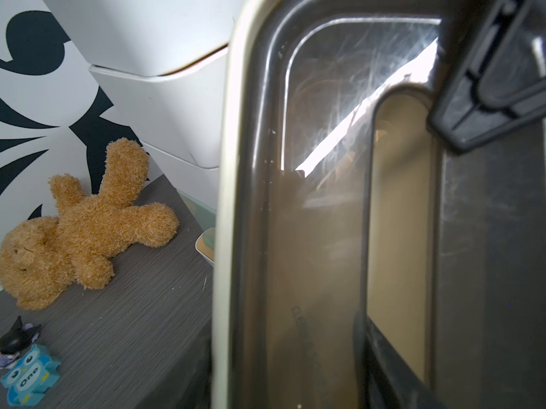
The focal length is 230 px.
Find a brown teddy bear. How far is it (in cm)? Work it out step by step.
Pixel: (54, 252)
Endpoints: (50, 180), (109, 279)
Span in the image = √((109 - 50)² + (279 - 180)²) = 115 px
Actual span ≈ 21.0 cm
Distance from the camera = focal length × actual span / span in the image = 230 × 21.0 / 115 = 42.0 cm
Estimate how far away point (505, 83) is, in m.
0.072
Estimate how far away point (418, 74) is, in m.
0.082
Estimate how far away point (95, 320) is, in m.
0.380
